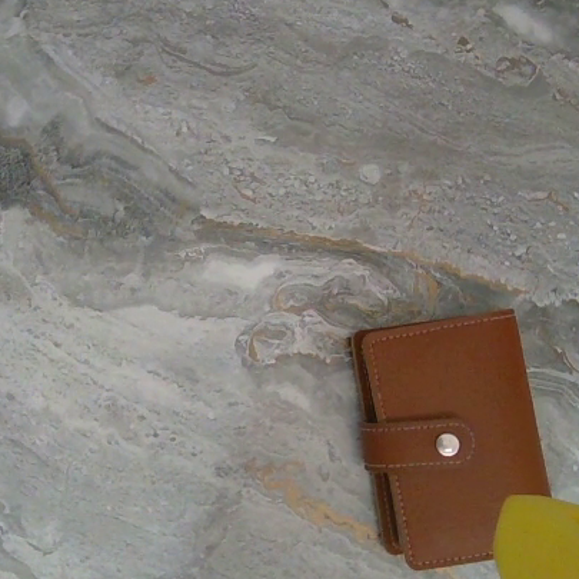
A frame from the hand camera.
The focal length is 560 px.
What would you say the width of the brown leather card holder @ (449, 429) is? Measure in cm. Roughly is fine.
8 cm

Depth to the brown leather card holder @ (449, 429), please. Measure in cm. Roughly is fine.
24 cm

